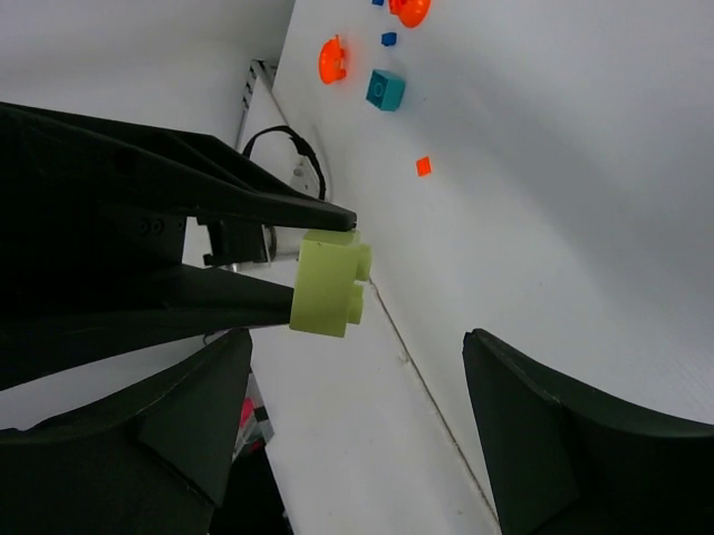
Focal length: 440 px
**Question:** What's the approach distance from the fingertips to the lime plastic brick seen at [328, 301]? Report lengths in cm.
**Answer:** Roughly 0.7 centimetres ahead of the tips.

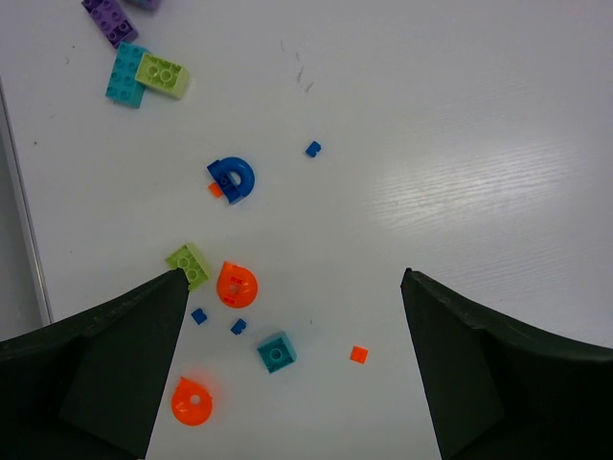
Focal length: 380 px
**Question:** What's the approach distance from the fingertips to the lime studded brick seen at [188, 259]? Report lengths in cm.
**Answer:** Roughly 15.8 centimetres ahead of the tips.

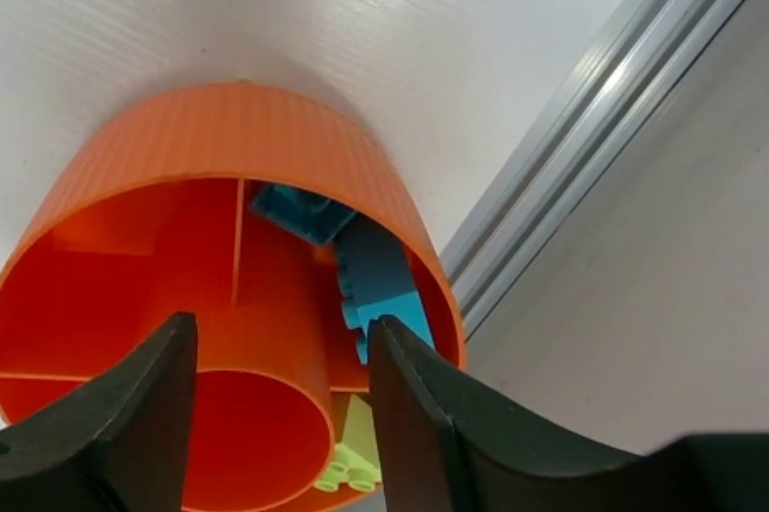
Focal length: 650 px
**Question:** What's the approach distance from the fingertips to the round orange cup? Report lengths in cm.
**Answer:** Roughly 9.1 centimetres ahead of the tips.

